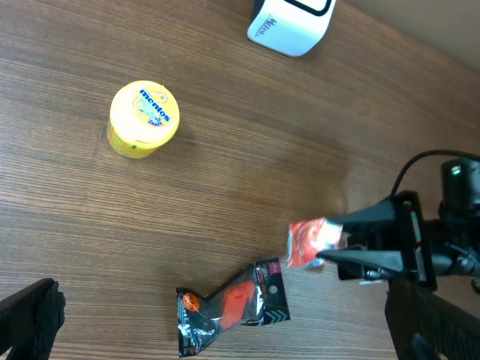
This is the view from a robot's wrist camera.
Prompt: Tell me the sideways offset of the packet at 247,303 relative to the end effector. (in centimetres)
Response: About 2.7 centimetres right.

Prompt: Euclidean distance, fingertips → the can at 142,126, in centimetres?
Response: My estimate: 19.4 centimetres.

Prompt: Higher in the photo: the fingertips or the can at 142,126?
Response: The can at 142,126 is higher in the photo.

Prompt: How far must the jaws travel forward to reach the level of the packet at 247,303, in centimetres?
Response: 20.1 centimetres or so.

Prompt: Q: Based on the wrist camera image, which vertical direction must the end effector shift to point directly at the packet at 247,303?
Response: In the picture, down.

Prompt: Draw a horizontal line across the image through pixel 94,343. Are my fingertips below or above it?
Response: In the image, the fingertips are above pixel 94,343.

